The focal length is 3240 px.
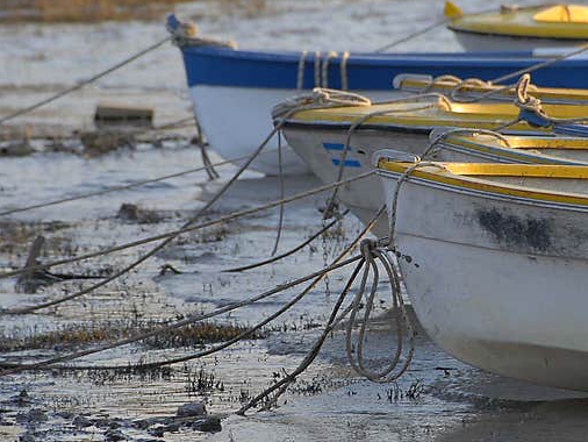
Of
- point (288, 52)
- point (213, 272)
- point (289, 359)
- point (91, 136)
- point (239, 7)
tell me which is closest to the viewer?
point (289, 359)

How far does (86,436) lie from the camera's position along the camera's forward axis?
12908 mm

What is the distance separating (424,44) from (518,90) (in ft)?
61.4

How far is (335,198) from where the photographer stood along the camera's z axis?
16.2m

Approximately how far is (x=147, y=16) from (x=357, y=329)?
25.4 meters

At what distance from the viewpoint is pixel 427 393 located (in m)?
13.9

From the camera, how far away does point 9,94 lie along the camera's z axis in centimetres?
3207

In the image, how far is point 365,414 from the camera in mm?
13369

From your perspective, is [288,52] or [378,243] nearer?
[378,243]

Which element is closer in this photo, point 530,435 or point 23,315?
point 530,435

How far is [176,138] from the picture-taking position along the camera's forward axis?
89.0ft

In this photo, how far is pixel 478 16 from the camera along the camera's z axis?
2681 centimetres

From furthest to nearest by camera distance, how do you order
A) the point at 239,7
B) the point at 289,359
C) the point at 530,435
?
1. the point at 239,7
2. the point at 289,359
3. the point at 530,435

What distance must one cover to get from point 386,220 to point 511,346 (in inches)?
156

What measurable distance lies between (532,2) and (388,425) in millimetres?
27727

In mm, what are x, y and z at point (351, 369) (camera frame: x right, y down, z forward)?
(262, 675, 14777)

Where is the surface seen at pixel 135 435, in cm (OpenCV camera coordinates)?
(-63, 85, 1286)

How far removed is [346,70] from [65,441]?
9.59m

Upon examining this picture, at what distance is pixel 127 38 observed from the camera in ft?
126

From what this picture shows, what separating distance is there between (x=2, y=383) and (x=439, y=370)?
6.41 feet

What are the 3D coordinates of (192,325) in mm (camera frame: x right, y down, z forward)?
(-493, 504, 15731)

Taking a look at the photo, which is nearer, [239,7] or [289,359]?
[289,359]

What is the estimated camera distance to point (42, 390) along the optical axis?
14195mm
